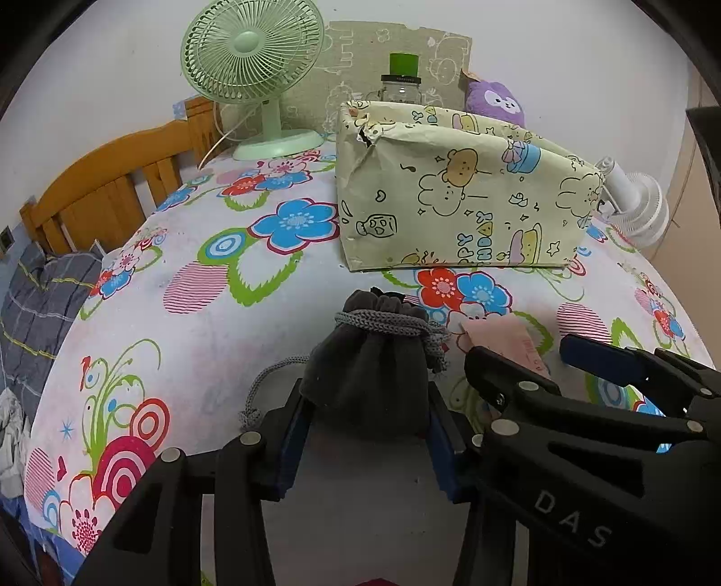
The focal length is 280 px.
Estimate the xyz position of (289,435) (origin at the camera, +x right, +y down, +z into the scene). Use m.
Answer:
(-0.023, 0.037, 0.078)

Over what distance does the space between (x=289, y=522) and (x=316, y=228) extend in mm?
211

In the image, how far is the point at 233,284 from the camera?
17.9 centimetres

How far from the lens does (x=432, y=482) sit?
99 mm

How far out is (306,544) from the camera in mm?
80

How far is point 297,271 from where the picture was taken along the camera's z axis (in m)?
0.188

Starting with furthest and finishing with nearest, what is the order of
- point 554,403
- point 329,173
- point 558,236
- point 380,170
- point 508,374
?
point 329,173
point 558,236
point 380,170
point 508,374
point 554,403

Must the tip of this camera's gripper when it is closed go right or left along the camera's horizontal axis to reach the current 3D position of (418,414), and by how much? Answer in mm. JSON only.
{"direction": "right", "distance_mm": 20}

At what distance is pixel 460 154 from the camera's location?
0.398 feet

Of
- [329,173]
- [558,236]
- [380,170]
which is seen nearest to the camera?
[380,170]

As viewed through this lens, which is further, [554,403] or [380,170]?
[380,170]

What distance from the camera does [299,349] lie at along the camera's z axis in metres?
0.145

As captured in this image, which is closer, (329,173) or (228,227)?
(228,227)

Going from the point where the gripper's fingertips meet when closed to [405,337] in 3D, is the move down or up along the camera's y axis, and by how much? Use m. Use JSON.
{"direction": "up", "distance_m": 0.026}

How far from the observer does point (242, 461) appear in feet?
0.209

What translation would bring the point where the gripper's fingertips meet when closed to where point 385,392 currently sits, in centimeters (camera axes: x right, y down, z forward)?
(0.8, -0.6, -3.1)

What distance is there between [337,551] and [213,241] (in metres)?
0.245

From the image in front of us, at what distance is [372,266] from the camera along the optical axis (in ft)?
0.597

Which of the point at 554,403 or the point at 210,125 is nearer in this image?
the point at 554,403

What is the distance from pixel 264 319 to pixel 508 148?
0.568 ft

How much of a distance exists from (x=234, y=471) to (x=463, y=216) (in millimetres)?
169

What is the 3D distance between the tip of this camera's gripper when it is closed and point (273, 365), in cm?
4.8

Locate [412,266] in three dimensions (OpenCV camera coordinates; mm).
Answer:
(34, -34, 189)

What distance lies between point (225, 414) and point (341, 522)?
7.4 cm

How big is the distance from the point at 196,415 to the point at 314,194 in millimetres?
246

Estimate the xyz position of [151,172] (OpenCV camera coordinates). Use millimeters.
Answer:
(-532, -359, 474)

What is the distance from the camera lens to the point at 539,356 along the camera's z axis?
5.08 inches
